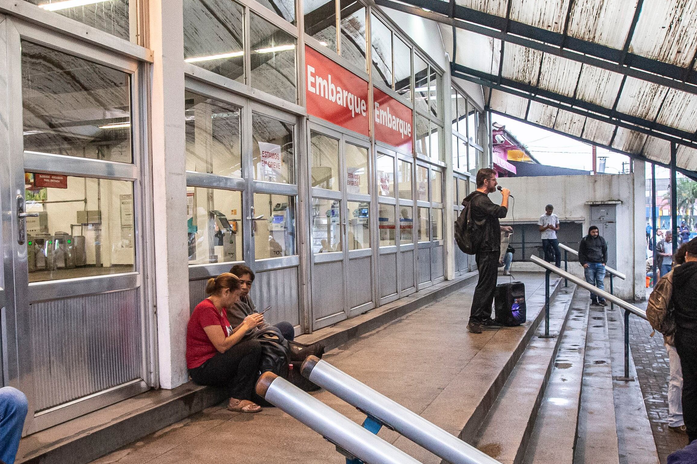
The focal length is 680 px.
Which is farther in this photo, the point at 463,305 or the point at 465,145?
the point at 465,145

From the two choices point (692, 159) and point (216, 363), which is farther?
point (692, 159)

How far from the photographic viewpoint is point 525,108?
56.2 ft

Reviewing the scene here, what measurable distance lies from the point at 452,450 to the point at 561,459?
3156mm

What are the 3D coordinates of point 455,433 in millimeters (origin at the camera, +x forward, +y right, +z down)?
(4213, 670, 1261)

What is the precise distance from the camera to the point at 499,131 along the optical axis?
88.8 feet

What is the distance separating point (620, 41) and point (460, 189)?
294 inches

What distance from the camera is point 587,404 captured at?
6.47 m

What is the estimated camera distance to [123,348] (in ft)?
14.6

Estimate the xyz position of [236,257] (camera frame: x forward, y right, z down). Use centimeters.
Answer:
(578, -95, 21)

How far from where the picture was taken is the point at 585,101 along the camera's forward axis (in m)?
12.5

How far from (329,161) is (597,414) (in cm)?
391

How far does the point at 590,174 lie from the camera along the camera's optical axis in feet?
62.9

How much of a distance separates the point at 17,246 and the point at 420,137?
919 centimetres

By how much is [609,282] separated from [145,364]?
1487 centimetres

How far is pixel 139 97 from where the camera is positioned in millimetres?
4588

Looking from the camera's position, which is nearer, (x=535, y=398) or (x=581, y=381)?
(x=535, y=398)

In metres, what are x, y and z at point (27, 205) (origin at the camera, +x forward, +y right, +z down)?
(3.72, -1.76, -0.15)

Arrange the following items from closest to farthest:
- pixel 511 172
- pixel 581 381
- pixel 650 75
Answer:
pixel 581 381 → pixel 650 75 → pixel 511 172

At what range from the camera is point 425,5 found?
9527mm

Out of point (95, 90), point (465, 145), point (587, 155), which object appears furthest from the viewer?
point (587, 155)

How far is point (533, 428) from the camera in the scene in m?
5.22

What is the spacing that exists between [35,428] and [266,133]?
11.2 ft
